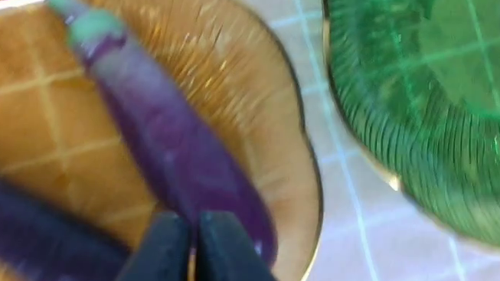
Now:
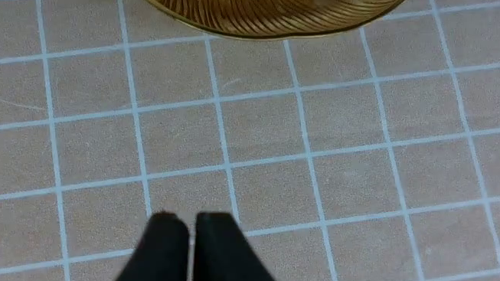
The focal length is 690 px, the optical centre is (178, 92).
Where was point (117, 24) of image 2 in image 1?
out of view
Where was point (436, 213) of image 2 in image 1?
out of view
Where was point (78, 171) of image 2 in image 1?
out of view
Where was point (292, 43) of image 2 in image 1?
out of view
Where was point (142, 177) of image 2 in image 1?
out of view
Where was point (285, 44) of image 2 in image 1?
out of view
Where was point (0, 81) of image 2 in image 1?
out of view
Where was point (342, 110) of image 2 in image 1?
out of view
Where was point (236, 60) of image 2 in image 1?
out of view
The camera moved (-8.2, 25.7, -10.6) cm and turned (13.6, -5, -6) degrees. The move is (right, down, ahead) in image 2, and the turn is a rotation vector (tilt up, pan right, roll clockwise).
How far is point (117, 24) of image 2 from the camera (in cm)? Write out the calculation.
In image 1: out of view, so can't triangulate
Depth by eye ~ 40.6 cm
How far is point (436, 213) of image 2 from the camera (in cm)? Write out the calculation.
In image 1: out of view, so can't triangulate
Depth by eye ~ 39.0 cm
